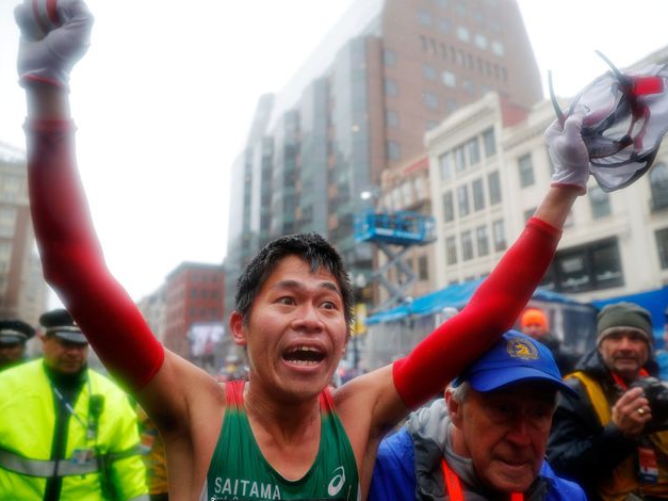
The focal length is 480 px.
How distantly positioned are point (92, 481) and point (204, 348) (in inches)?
2135

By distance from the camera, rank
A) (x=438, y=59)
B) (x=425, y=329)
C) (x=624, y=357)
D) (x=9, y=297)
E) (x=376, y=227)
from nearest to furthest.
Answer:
1. (x=624, y=357)
2. (x=425, y=329)
3. (x=376, y=227)
4. (x=438, y=59)
5. (x=9, y=297)

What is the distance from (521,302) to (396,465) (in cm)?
79

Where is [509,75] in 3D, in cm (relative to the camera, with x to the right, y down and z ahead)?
(1944, -1937, 5255)

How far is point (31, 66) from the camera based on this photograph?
1309mm

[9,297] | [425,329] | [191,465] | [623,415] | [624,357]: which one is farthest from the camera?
[9,297]

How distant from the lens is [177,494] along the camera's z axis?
153 cm

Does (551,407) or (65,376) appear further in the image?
(65,376)

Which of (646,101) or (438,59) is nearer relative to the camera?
(646,101)

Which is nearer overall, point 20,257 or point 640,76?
point 640,76

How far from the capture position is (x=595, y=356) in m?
2.87

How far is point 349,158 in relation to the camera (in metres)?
45.0

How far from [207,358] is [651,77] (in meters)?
65.7

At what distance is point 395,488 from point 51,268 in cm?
139

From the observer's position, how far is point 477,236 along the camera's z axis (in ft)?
102

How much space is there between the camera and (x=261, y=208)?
60.8m

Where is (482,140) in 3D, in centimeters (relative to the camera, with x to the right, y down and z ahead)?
(965, -718, 3100)

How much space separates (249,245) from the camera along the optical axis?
6373 centimetres

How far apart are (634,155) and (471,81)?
53649 millimetres

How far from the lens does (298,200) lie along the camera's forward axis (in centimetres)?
5501

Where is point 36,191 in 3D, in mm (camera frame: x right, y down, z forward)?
(-791, -157, 1287)

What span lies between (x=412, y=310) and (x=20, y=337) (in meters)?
7.50

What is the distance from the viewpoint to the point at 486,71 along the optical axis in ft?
169
